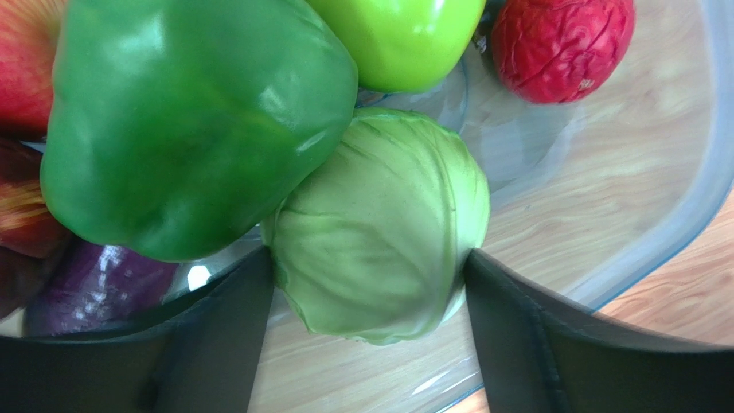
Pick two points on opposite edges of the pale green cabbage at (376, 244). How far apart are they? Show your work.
Physical size: about 8.7 cm
Edge pixels: (308, 328), (462, 141)
Apparent size = sqrt((462 - 308)^2 + (328 - 141)^2) = 242 px
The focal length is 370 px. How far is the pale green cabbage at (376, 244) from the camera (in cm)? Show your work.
Distance from the camera = focal length * physical size / apparent size = 370 * 8.7 / 242 = 13.3 cm
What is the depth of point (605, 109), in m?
0.250
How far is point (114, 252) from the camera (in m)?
0.127
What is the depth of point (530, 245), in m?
0.240
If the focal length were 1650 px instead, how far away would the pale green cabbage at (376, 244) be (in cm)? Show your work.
Distance from the camera = focal length * physical size / apparent size = 1650 * 8.7 / 242 = 59.3 cm
